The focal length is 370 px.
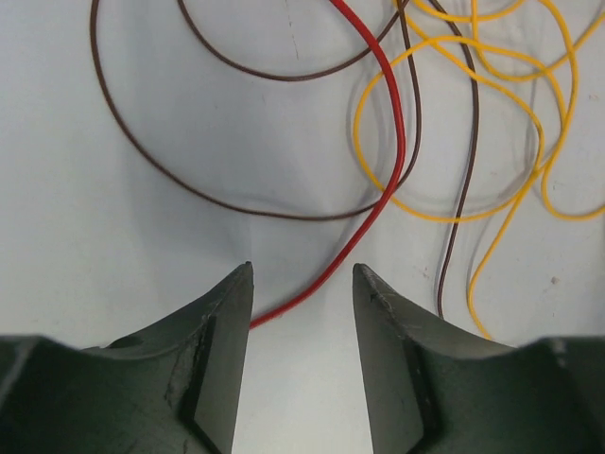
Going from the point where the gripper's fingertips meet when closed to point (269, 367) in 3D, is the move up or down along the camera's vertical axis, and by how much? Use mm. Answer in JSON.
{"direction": "down", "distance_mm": 46}

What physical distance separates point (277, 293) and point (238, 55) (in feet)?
0.320

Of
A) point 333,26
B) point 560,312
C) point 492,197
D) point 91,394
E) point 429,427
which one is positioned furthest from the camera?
point 560,312

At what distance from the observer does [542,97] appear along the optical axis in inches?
6.25

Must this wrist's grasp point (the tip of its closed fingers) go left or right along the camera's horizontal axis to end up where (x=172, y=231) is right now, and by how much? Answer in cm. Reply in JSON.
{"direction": "left", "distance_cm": 5.2}

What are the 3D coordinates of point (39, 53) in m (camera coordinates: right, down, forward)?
(-0.093, -0.062, 0.128)

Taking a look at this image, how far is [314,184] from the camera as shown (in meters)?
0.153

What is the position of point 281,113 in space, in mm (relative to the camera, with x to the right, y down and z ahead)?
(-10, -45, 145)

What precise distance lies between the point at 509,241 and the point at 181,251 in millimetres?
149

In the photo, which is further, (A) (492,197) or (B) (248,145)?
(A) (492,197)

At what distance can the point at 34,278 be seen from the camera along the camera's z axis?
146 millimetres

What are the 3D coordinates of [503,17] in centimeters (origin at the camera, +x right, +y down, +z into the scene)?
(8.0, -8.6, 14.8)

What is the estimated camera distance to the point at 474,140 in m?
0.158

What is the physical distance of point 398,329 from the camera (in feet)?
0.275

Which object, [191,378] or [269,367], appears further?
[269,367]

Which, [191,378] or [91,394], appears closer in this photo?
[91,394]

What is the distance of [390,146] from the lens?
0.154 m

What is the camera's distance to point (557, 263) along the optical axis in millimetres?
181

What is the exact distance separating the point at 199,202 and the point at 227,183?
13 millimetres

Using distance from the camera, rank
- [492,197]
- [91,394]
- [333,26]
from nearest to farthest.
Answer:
[91,394] → [333,26] → [492,197]

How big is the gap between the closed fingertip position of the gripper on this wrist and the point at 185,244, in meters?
0.049

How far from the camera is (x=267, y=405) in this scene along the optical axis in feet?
0.579

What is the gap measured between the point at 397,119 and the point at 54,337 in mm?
167

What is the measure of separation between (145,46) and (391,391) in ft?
0.452

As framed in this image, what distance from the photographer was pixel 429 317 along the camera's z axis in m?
0.092

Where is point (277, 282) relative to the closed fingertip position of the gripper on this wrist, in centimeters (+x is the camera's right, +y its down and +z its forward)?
(-1.1, 0.5, 1.2)

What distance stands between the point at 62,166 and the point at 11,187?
0.066 ft
